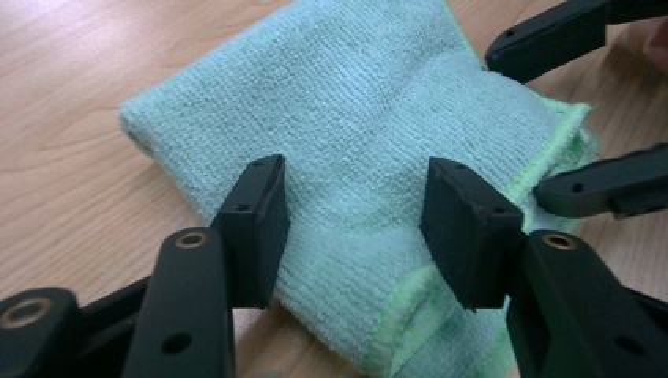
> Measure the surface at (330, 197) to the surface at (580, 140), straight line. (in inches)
3.7
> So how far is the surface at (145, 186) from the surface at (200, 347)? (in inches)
3.4
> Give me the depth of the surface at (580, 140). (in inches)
4.7
